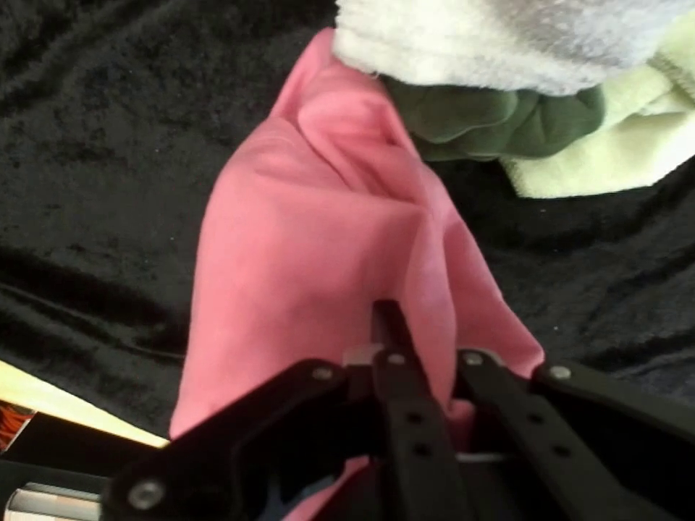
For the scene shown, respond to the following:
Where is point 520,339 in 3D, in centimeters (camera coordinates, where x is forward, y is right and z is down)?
(15.4, 4.8, 2.2)

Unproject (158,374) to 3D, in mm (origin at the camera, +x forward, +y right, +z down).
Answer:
(305, -111, 67)

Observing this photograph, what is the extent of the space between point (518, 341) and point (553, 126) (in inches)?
4.76

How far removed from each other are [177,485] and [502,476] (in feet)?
0.180

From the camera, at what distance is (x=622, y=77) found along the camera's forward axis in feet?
0.757

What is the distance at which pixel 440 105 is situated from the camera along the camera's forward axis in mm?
230

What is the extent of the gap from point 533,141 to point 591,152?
0.042 metres

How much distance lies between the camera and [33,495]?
71.2 centimetres

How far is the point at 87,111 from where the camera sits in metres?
0.258

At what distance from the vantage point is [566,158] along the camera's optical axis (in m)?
0.266

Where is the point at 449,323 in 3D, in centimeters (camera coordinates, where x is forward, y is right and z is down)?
(14.3, 2.7, 1.7)

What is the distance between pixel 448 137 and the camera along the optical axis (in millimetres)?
235

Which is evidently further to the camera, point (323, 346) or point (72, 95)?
point (72, 95)

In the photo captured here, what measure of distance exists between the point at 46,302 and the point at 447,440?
26.3cm

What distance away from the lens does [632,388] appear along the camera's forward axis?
122 millimetres

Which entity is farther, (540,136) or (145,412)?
(145,412)

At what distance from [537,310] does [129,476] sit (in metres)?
0.269

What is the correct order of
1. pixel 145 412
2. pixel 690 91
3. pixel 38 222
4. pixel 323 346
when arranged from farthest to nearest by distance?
pixel 145 412 → pixel 38 222 → pixel 690 91 → pixel 323 346

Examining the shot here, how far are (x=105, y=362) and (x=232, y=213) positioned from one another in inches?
7.19

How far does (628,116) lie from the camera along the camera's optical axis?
0.254 m

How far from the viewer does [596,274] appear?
309 millimetres

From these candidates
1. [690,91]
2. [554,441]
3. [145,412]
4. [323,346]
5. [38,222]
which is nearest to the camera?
[554,441]

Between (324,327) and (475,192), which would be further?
(475,192)
